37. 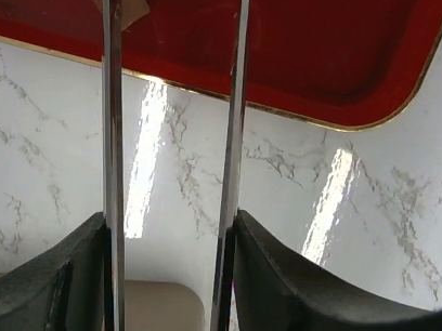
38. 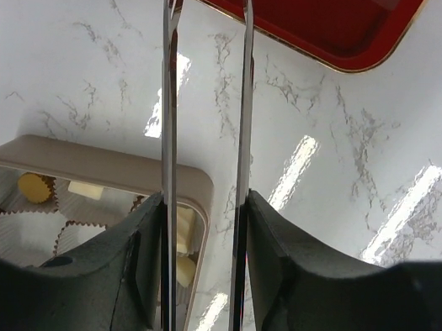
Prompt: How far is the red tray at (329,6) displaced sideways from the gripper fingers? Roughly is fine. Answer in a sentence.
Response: It's 9 cm to the right.

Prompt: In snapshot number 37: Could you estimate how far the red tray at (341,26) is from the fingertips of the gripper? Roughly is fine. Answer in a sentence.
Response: That's about 13 cm.

